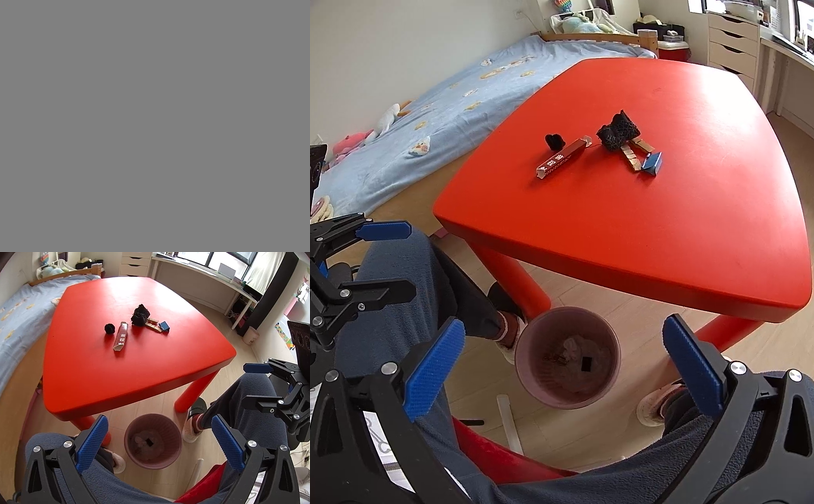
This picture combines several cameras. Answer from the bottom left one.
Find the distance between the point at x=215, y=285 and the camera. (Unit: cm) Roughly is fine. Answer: 146 cm
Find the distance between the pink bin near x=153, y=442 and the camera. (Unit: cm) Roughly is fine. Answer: 57 cm
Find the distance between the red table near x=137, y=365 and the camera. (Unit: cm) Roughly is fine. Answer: 24 cm
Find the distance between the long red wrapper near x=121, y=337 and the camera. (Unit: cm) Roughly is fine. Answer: 25 cm
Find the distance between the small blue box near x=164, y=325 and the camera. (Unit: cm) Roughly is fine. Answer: 31 cm
